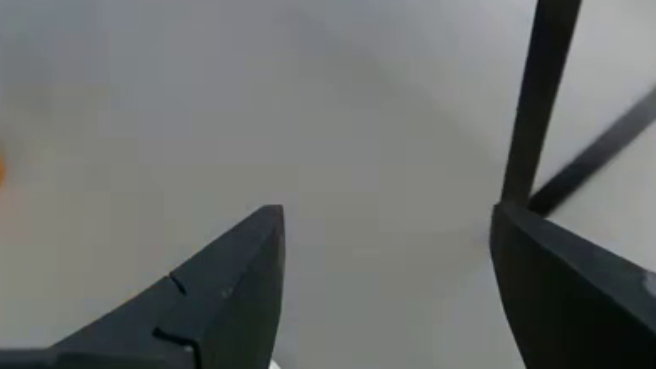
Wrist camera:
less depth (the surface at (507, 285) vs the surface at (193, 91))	the surface at (507, 285)
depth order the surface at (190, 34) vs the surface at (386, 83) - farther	the surface at (190, 34)
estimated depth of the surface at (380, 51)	29.9 cm
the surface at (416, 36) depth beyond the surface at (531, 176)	11.4 cm
